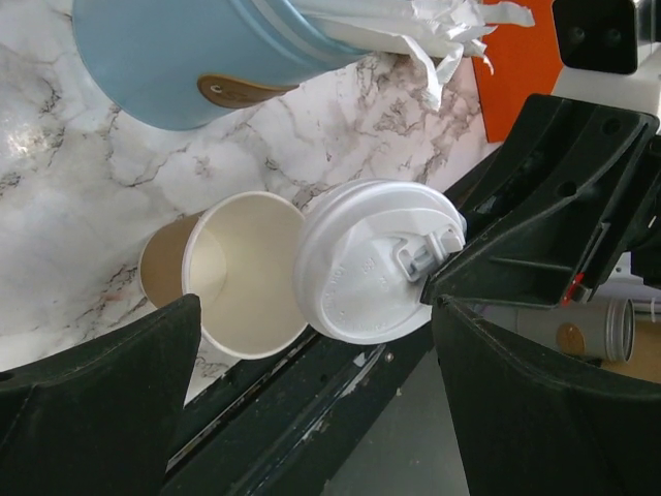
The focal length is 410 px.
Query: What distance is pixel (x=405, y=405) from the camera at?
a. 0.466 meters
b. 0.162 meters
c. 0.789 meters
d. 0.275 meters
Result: a
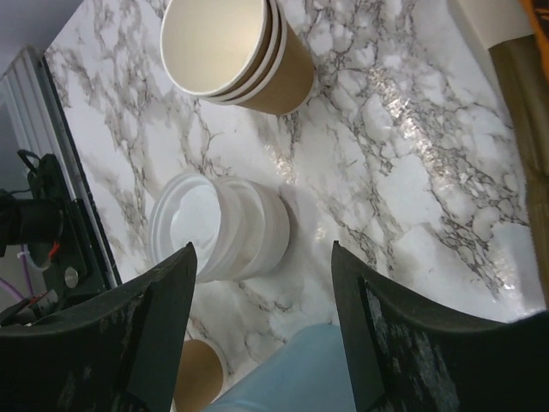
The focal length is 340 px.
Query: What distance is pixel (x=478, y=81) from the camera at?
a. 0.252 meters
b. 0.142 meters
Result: a
